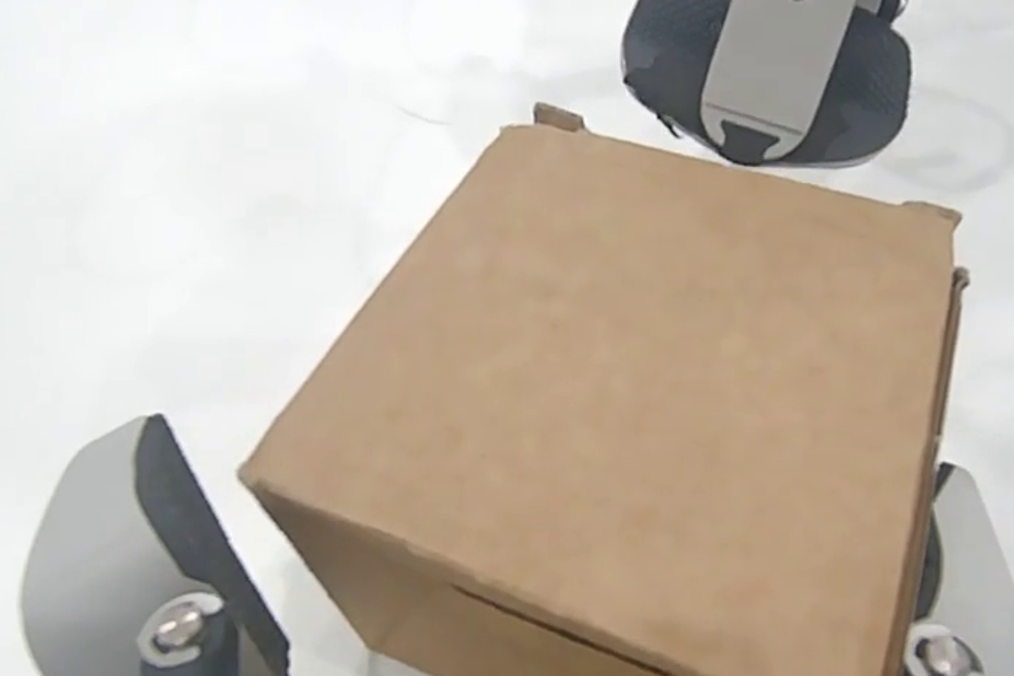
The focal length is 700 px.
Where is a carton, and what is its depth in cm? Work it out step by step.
Position in the image: (631, 417)
Edge pixels: (312, 372), (926, 529)
Size in pixels = sqrt((926 - 312)^2 + (529 - 372)^2) = 634 px
Real size: about 8.5 cm
Depth = focal length * real size / size in pixels = 700 * 8.5 / 634 = 9.4 cm
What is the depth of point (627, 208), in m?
0.118
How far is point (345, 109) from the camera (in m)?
0.257
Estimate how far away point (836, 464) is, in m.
0.091
